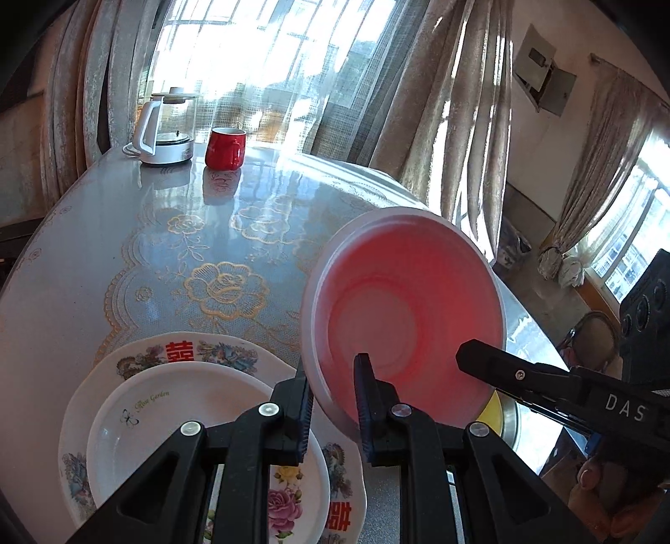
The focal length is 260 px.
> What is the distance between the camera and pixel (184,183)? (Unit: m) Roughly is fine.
0.39m.
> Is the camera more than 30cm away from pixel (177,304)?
Nope.
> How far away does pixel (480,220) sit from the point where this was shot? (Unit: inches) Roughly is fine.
48in.
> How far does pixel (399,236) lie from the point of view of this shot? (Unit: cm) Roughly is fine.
13cm.
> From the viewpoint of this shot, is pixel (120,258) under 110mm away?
Nope.
